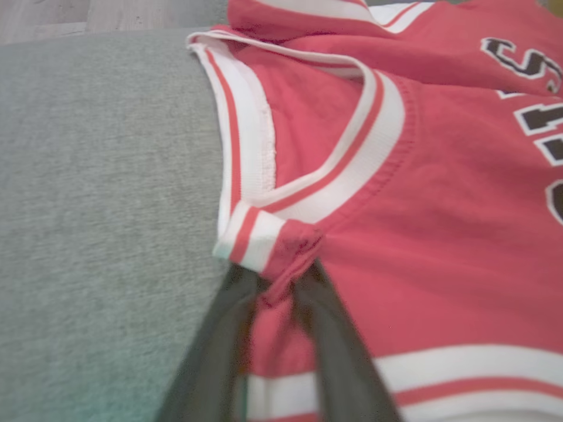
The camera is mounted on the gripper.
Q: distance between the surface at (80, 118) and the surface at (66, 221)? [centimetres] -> about 5.5 cm
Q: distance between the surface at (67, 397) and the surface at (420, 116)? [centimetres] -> about 14.8 cm
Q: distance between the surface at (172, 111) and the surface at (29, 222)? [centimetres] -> about 7.2 cm
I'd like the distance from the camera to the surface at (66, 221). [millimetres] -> about 95 mm
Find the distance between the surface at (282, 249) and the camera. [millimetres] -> about 86 mm
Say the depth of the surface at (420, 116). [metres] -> about 0.115 m
